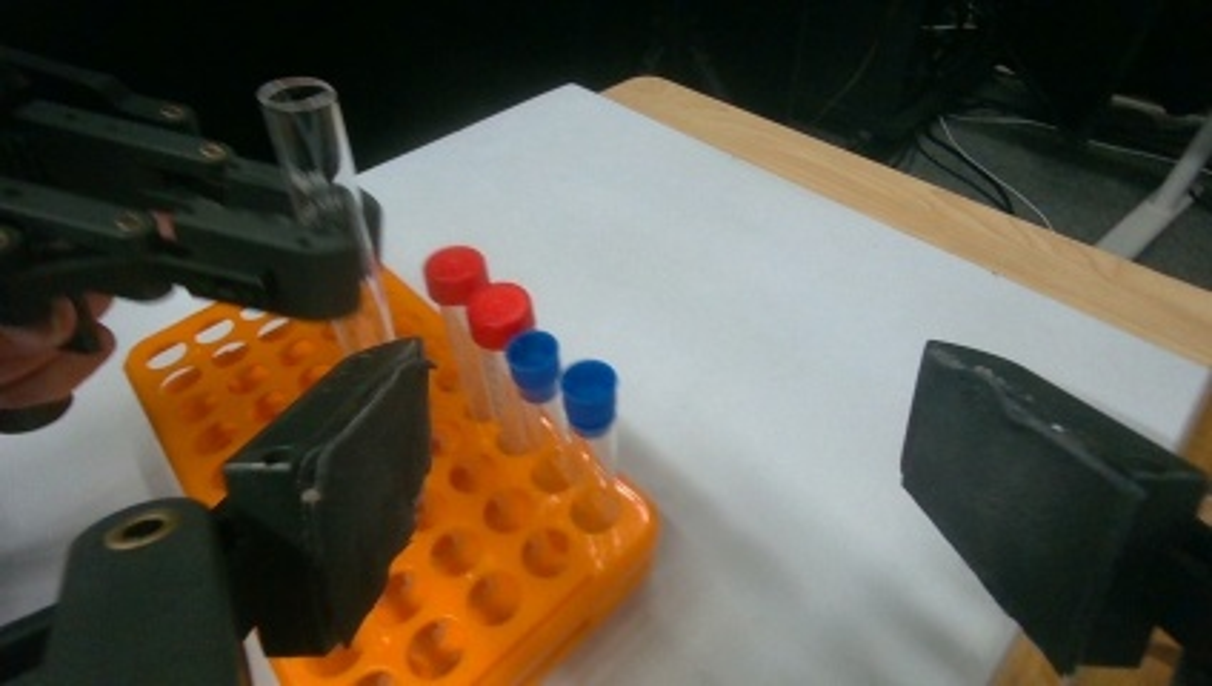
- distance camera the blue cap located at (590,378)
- about 17.4 cm
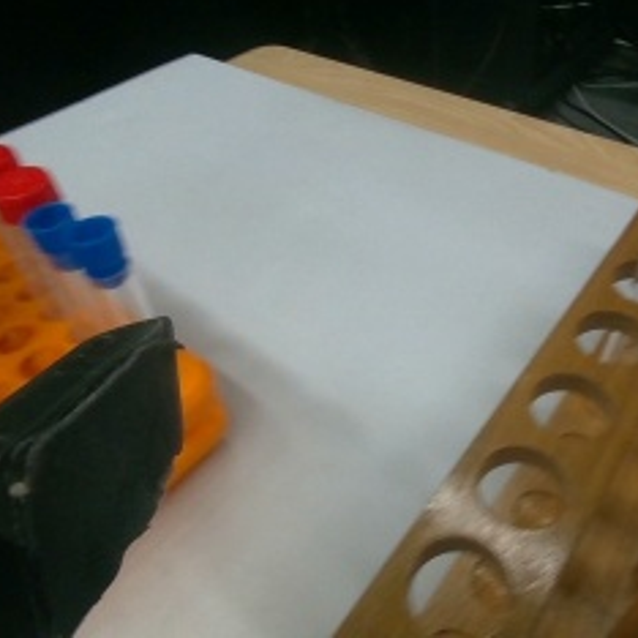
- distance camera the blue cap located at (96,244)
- about 17.8 cm
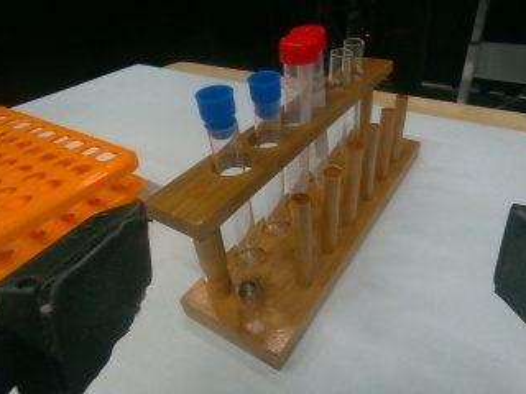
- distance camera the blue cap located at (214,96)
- about 16.6 cm
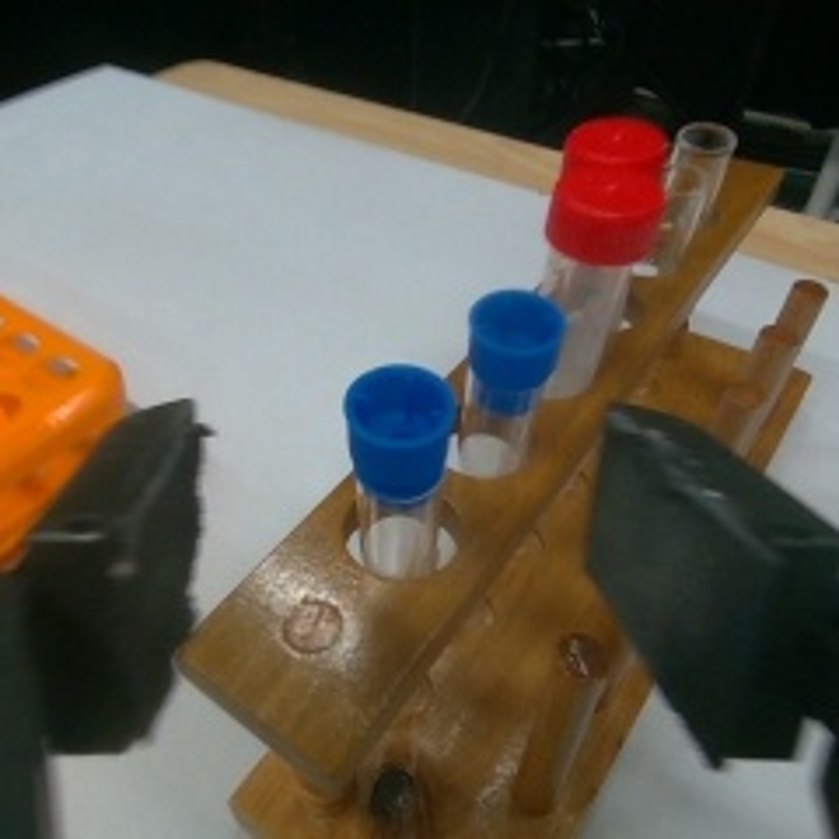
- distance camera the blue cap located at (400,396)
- about 9.9 cm
